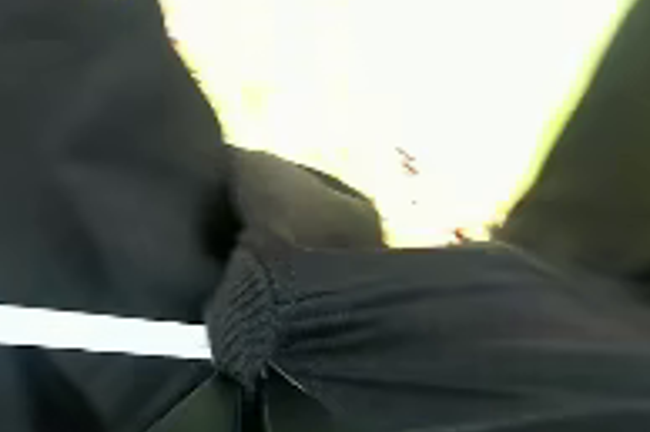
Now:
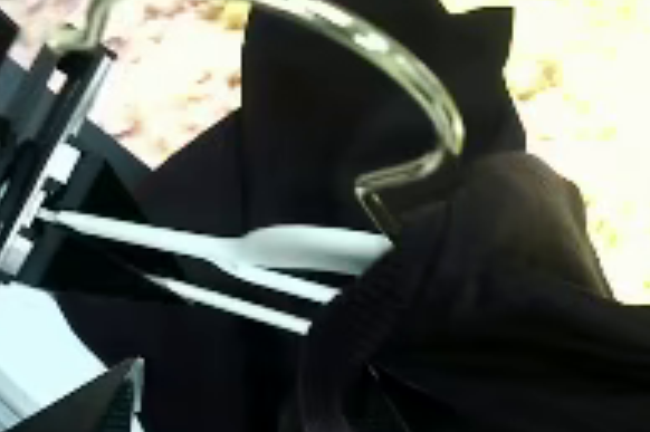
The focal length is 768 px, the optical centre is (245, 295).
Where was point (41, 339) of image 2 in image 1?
out of view
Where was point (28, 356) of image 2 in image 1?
out of view
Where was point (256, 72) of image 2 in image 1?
out of view
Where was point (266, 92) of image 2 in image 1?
out of view
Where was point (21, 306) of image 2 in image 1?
out of view
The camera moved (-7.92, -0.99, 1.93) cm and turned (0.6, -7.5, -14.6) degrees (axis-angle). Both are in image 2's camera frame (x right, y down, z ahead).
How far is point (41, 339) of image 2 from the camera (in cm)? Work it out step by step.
In image 1: out of view, so can't triangulate
Depth by eye ≈ 55.0 cm
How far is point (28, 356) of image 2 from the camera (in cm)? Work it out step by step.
In image 1: out of view, so can't triangulate
Depth by eye ≈ 55.2 cm
